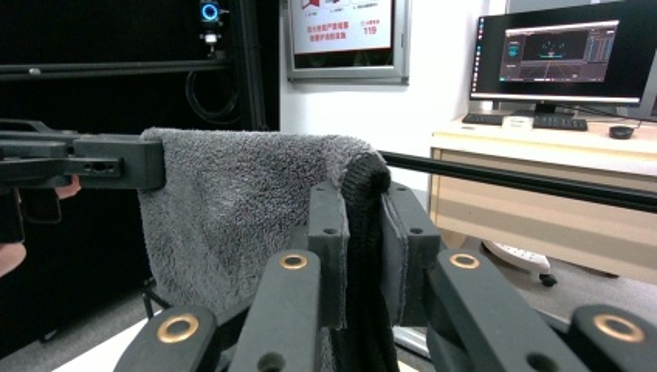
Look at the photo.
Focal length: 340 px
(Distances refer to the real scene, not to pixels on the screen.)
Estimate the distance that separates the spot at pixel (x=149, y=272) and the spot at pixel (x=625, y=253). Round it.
approx 193cm

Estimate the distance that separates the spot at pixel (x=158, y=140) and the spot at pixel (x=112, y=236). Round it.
approx 149cm

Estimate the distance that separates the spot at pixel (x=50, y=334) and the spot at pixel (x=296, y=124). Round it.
approx 137cm

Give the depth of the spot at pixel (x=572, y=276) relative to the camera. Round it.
Somewhere near 159cm.

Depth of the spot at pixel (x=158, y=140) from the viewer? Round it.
Roughly 17cm from the viewpoint.

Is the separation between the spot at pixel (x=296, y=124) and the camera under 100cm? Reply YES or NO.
NO

